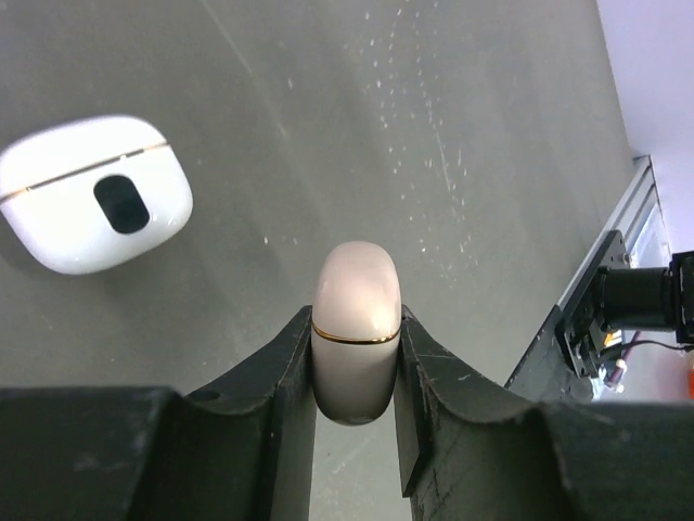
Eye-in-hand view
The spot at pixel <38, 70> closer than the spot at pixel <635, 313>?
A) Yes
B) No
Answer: A) Yes
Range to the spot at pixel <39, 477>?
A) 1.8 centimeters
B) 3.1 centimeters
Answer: B) 3.1 centimeters
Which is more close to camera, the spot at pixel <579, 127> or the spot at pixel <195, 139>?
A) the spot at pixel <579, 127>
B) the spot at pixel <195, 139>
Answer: B) the spot at pixel <195, 139>
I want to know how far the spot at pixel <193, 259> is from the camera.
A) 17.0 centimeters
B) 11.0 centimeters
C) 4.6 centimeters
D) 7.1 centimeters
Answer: A) 17.0 centimeters
